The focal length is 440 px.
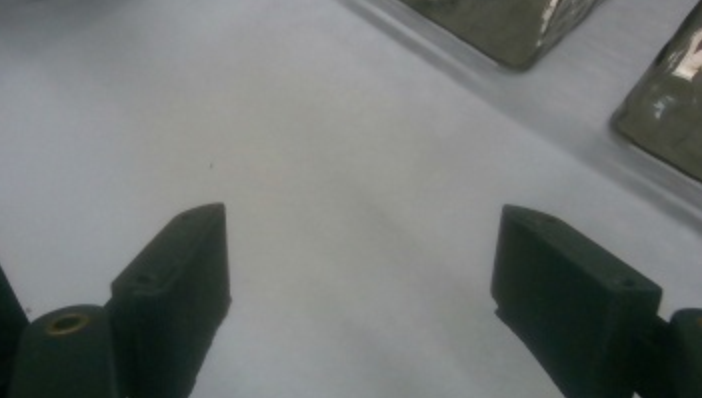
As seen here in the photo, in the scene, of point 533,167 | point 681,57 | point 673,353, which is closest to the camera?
point 673,353

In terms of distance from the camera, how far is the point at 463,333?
7.06 inches

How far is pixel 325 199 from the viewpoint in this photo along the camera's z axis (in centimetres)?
20.9

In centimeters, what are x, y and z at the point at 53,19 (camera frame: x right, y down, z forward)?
(-20.1, -12.1, 27.9)

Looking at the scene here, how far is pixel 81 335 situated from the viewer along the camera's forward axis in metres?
0.059

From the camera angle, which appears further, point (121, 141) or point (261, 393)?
point (121, 141)

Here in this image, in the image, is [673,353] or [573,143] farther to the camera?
[573,143]

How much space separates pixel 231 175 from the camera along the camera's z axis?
0.715 ft

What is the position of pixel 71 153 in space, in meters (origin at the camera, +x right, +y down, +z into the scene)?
(-0.155, -0.026, 0.230)

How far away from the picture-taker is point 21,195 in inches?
8.65

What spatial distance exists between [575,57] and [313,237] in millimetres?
169

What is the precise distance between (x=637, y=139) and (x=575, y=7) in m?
0.070

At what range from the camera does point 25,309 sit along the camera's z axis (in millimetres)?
193

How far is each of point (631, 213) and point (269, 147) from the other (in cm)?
17.0

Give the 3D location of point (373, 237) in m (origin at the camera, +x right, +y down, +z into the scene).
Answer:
(0.010, 0.017, 0.200)

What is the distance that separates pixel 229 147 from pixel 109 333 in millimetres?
175

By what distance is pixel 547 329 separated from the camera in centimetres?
8.4

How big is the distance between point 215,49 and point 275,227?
0.410 feet

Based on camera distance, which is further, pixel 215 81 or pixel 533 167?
pixel 215 81

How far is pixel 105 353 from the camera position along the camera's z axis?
2.21 inches

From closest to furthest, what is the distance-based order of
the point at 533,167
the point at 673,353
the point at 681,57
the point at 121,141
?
the point at 673,353, the point at 681,57, the point at 533,167, the point at 121,141

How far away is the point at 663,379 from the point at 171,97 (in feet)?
0.808

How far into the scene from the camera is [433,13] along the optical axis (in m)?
0.246
